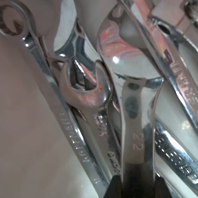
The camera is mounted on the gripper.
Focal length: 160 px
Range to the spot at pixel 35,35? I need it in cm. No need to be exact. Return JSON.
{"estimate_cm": 10}
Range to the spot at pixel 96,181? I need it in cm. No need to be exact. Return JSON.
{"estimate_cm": 12}
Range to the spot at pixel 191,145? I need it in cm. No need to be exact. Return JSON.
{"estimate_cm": 10}
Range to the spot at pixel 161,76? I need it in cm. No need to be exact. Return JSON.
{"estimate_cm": 8}
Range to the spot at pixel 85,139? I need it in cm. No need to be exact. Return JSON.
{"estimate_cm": 12}
